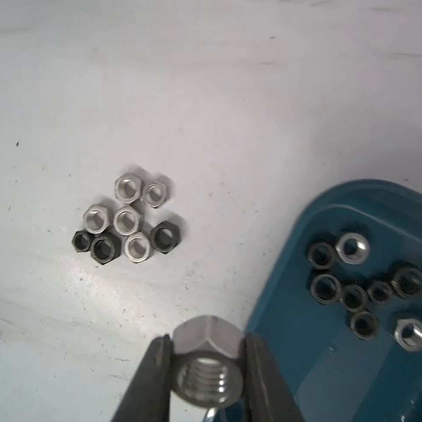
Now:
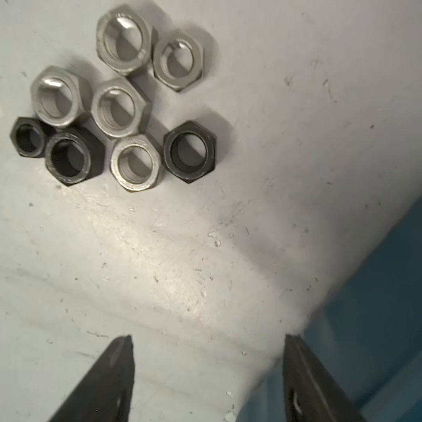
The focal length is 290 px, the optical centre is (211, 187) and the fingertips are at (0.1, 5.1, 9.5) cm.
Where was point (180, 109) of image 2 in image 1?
[158, 216]
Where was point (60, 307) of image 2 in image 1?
[98, 344]
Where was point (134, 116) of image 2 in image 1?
[135, 223]
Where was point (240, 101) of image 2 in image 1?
[188, 208]
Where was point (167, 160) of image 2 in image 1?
[153, 243]
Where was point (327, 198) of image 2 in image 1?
[242, 252]
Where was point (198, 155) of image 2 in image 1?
[169, 237]
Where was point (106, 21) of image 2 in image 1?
[118, 181]
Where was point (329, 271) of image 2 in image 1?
[252, 295]
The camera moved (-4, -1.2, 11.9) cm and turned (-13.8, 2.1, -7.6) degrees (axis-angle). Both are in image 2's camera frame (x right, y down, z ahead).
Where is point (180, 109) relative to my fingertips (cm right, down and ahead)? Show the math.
Same point in image 1: (158, 216)
Lens distortion: small
Corrected for the turn = (158, 216) rotated by (13.8, -2.1, 7.6) degrees = (148, 138)
Parallax in x = 148 - 180 = -32 px
Pixels from centre = 148 - 211 = -63 px
Depth = (focal length × move right - pixels from centre × move ahead) / parallax = (290 × (-4) - (-63) × 11.9) / (-32) = (-1160 - (-749.7)) / (-32) = -410.3 / (-32) = 12.8 cm
Right of the camera ≈ -1.4 cm
Down from the camera ≈ -3.2 cm
From the fingertips = (right, down, depth) - fingertips = (-1.4, -3.2, 12.8) - (0.1, 5.1, 9.5) = (-1.5, -8.3, 3.3) cm
If I closed now, would that point be between the fingertips? no
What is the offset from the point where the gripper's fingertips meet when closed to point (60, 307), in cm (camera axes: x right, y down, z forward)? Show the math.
Same point in image 1: (98, 344)
Lens distortion: small, but non-square pixels can throw off triangulation
Depth by eye ≈ 16.2 cm
Right of the camera ≈ -8.5 cm
Down from the camera ≈ 6.3 cm
From the fingertips = (right, down, depth) - fingertips = (-8.5, 6.3, 16.2) - (0.1, 5.1, 9.5) = (-8.6, 1.2, 6.7) cm
If I closed now, would that point be between the fingertips? no
